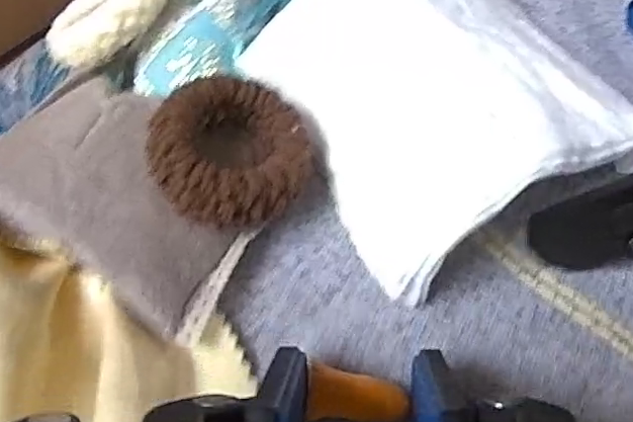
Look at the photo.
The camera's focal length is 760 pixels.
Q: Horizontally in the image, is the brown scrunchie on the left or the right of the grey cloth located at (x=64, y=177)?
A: right
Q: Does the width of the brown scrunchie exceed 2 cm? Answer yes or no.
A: Yes.
